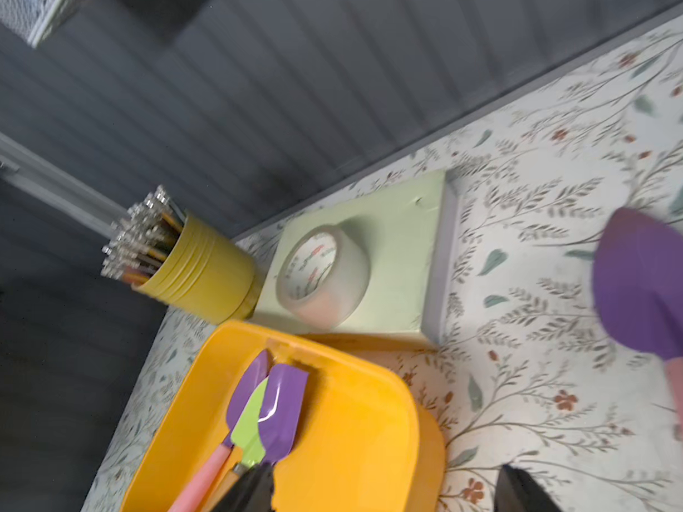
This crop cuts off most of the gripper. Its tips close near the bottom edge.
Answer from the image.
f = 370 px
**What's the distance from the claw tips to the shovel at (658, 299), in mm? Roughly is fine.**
248 millimetres

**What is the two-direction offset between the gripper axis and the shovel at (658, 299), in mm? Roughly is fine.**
183 millimetres right, then 40 millimetres down

